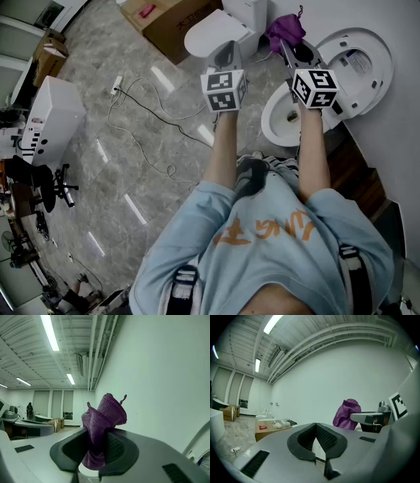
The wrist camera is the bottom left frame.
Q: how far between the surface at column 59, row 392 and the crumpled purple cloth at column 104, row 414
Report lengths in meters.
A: 5.148 m
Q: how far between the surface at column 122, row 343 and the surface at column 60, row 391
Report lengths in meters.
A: 4.785 m
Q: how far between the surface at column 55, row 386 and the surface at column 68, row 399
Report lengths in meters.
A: 1.365 m
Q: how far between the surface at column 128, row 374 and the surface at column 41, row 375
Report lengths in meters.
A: 4.031 m
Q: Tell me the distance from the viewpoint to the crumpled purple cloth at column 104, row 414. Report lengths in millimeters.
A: Its depth is about 99 mm.
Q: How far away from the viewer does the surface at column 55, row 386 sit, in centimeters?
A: Around 386.2 cm.
